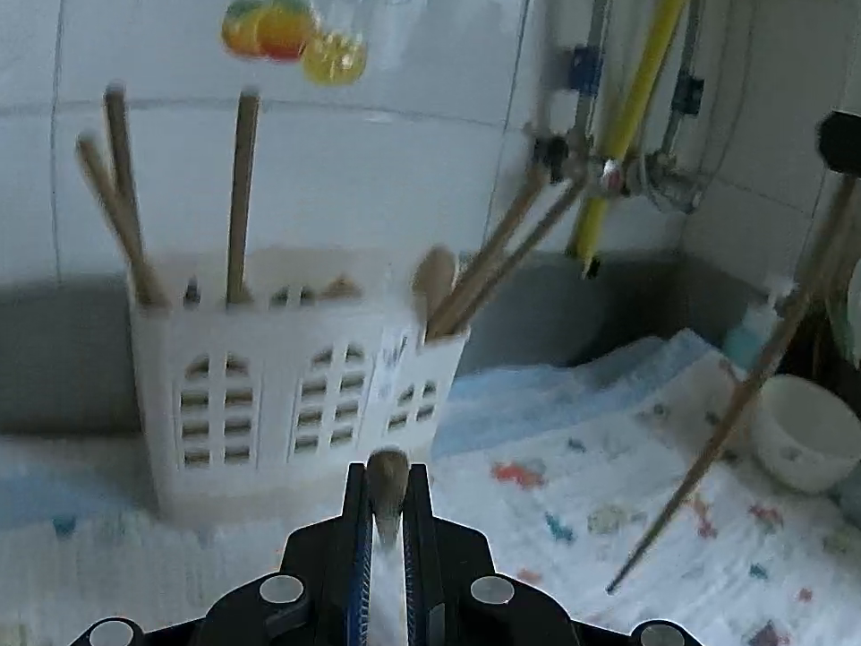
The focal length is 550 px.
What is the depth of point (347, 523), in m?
0.099
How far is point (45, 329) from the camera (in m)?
0.290
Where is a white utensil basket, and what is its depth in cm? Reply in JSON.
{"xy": [258, 398], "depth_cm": 26.9}
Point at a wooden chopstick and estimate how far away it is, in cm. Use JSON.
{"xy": [149, 289], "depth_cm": 21.7}
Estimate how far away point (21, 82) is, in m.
0.234
